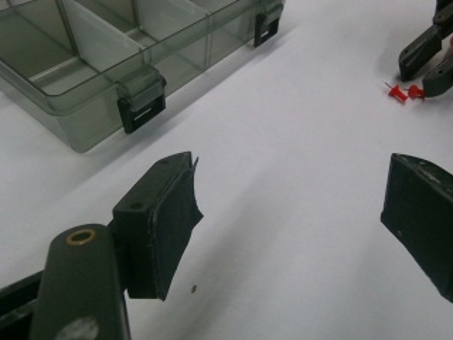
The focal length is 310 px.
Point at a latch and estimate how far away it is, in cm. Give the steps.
Position in the image: (140, 88)
Edge pixels: (121, 109), (164, 80)
Apparent size = √((164 − 121)² + (109 − 80)²) = 52 px
Actual size ≈ 2.6 cm
Distance = focal length × actual size / apparent size = 310 × 2.6 / 52 = 15.5 cm
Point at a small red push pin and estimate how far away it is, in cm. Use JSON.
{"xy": [395, 92], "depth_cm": 22.9}
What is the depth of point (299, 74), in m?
0.23
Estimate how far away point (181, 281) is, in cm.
13.3
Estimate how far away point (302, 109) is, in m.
0.21
